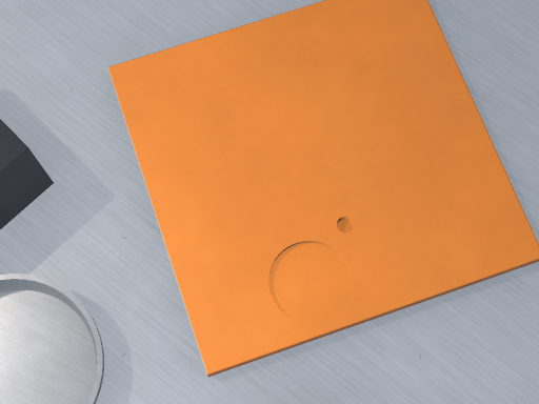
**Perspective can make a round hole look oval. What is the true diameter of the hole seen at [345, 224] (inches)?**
0.4

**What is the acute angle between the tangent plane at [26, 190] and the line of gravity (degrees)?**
0

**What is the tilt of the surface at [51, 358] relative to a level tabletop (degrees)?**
0

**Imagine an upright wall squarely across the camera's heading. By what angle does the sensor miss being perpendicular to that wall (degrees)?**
17

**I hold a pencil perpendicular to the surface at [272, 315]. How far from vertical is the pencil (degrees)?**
0

